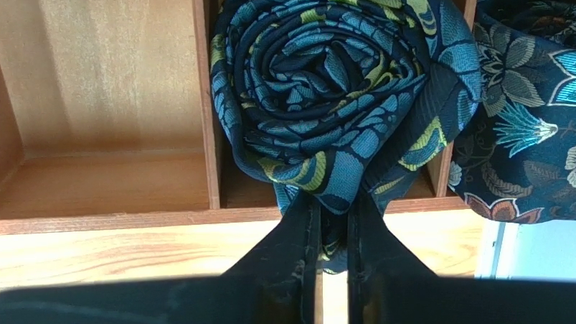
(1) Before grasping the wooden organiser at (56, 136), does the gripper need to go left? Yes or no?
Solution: yes
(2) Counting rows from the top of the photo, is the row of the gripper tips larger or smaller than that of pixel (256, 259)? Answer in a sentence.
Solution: The row number is smaller for the gripper tips.
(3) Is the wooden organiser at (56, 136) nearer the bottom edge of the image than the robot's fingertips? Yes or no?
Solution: No.
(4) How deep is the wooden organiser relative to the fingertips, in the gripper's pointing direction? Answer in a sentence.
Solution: In the gripper's forward direction, the gap from the tips to the wooden organiser measures 1.7 inches.
